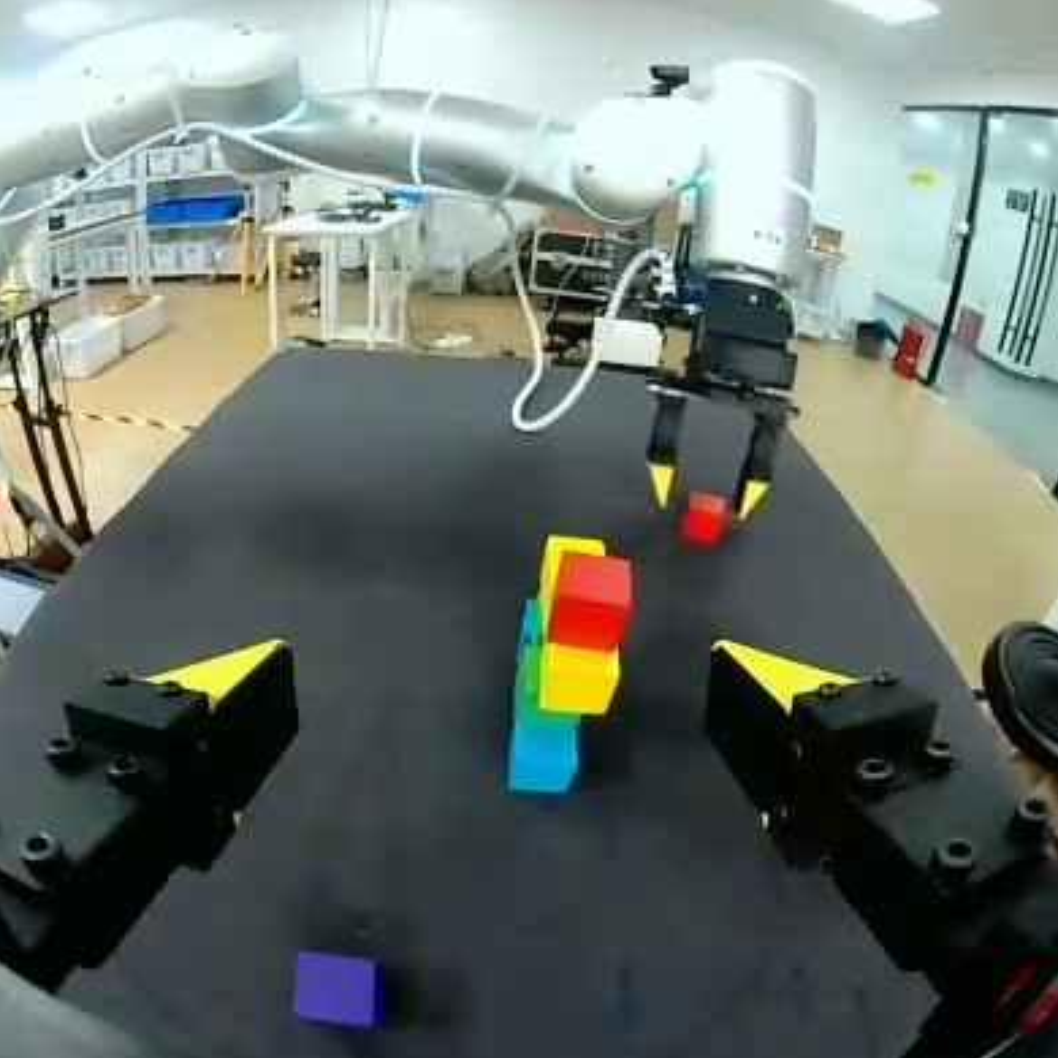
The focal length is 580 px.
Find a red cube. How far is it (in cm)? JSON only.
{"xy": [592, 592], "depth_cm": 22.2}
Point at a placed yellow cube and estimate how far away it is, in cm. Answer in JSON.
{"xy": [579, 679], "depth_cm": 22.6}
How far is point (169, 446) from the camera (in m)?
1.913
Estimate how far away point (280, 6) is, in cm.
315.9
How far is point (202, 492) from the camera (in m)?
0.437
